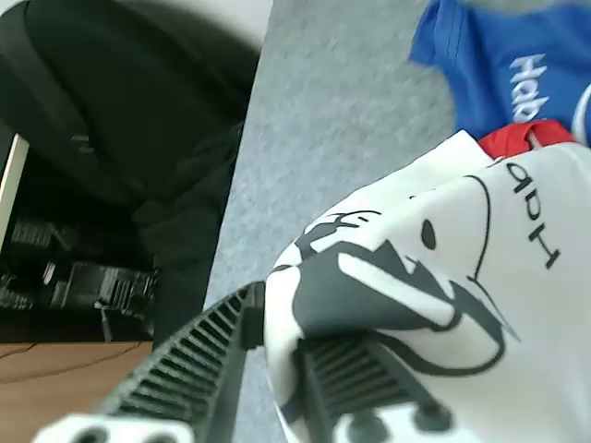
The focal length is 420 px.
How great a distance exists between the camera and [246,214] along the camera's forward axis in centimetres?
44.3

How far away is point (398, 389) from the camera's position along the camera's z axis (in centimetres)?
8.4

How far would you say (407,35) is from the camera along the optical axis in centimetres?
37.8

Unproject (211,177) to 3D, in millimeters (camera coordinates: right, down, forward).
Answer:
(-160, -88, 811)

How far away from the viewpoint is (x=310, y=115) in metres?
0.422

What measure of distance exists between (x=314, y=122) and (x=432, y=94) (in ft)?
0.383

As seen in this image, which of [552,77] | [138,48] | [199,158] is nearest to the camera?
[552,77]

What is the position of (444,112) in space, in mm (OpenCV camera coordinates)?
(123, -91, 342)

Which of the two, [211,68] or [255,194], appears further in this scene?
[211,68]

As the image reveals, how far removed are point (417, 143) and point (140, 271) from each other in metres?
1.550

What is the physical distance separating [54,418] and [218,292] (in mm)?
1107

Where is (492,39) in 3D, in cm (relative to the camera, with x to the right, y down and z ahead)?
(15.9, -14.7, 33.6)

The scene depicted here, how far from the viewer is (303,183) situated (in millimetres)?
409

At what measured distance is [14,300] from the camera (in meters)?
1.385

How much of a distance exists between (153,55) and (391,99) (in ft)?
1.461

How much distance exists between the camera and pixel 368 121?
381 mm

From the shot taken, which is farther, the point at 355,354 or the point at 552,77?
the point at 552,77

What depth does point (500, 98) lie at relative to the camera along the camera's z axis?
0.323 m

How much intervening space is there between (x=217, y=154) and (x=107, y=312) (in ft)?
3.488

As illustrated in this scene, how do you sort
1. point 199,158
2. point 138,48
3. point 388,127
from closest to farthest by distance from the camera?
1. point 388,127
2. point 138,48
3. point 199,158

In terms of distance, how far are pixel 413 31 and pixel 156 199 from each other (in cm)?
69.1

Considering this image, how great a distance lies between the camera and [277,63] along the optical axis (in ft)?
1.528

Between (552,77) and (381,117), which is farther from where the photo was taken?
(381,117)
